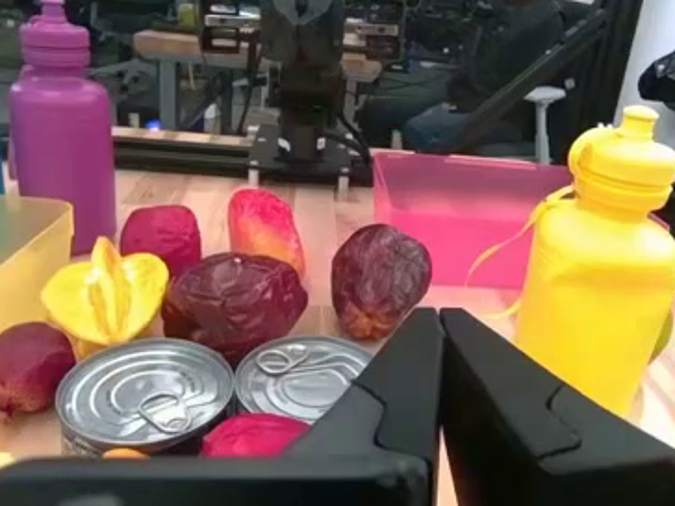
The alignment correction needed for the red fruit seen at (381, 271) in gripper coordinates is 1.8 cm to the left and 11.2 cm down.
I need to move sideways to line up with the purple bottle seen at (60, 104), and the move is 26.0 cm to the left.
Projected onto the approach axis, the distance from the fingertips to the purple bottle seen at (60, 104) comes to 35.5 cm.
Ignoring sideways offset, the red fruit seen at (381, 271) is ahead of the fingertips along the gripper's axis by 28.1 cm.
